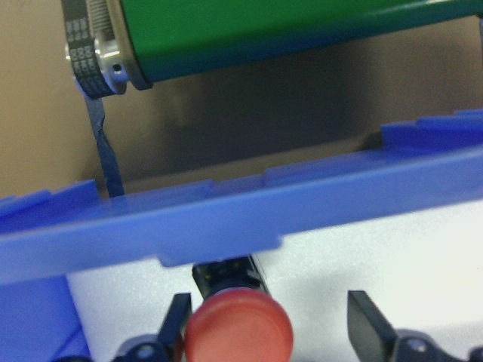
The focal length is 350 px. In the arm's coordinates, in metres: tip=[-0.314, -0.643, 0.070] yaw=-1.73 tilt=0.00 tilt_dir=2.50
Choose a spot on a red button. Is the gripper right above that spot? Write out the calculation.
Red button: at (240, 326)
Spot straight below the gripper: (268, 307)
Error right in the image ≈ -0.012 m
Error up in the image ≈ 0.010 m (measured parallel to the ground, though from here the point appears below the landing spot)
Image right, in the arm's axes = (cos(yaw), sin(yaw)) = (cos(-1.73), sin(-1.73)) = (-0.159, -0.987)
Image up, in the arm's axes = (-sin(yaw), cos(yaw)) = (0.987, -0.159)
Move = error right × image right + error up × image up = -0.012 × (-0.159, -0.987) + 0.010 × (0.987, -0.159) = (0.012, 0.010) m
Target = tip + move = (-0.314, -0.643) + (0.012, 0.010) = (-0.302, -0.633) m
Distance to move = √(0.012² + 0.010²) = 0.016 m
Lined up (within 0.02 m)? 0.016 < 0.02, so yes
